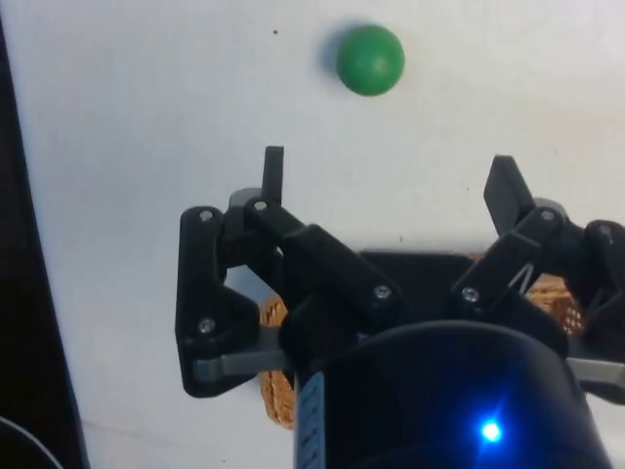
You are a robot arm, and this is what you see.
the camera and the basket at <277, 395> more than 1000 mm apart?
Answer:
no
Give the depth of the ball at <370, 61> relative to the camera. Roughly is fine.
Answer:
364 mm
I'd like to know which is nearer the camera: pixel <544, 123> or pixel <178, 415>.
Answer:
pixel <544, 123>
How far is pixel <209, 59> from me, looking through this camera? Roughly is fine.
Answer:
400 mm
